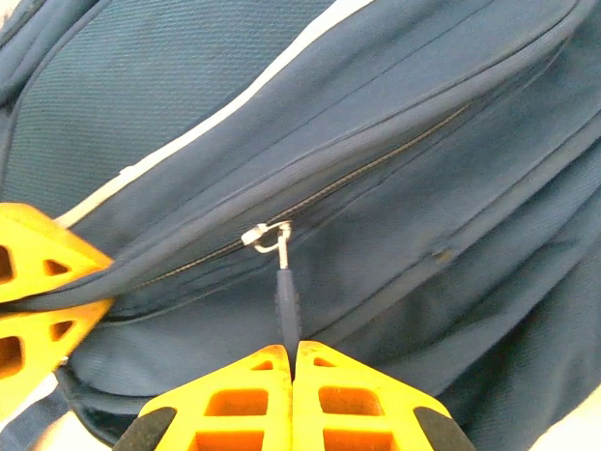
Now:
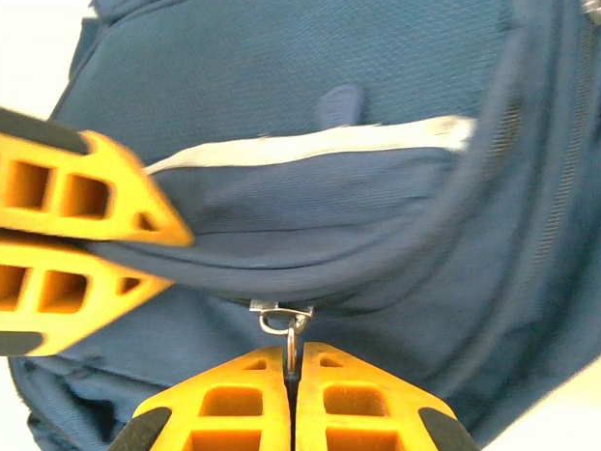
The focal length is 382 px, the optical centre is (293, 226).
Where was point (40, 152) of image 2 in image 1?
out of view
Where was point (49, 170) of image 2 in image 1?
out of view
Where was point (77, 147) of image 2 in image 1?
out of view
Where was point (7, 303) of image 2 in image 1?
out of view
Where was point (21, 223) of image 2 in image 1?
out of view
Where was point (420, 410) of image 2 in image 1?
on the gripper
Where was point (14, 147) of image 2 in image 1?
out of view
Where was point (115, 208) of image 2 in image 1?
moved
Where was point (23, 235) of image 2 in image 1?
out of view
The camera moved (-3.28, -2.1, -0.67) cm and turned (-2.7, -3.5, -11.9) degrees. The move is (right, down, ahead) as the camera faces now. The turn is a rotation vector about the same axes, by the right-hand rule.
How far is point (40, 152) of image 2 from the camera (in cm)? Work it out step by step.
Same point in image 1: out of view, so can't triangulate
Depth: about 8.3 cm
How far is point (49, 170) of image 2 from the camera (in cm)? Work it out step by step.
Same point in image 1: out of view, so can't triangulate
Depth: about 9.1 cm
